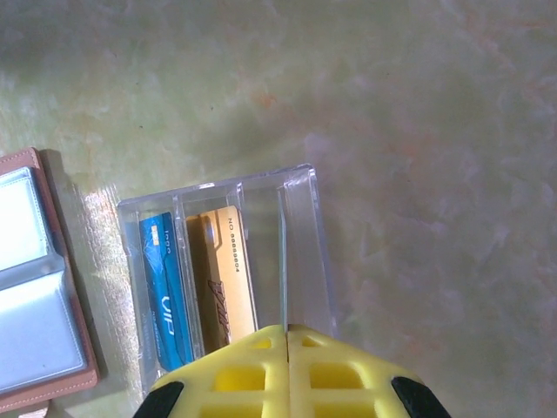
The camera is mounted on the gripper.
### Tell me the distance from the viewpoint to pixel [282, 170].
20.1 cm

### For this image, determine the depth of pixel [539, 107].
19.3 cm

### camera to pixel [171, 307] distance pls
17.6 cm

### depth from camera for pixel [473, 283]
19.4 cm

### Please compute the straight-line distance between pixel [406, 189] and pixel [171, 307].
14.7 cm

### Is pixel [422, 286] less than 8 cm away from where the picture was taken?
no

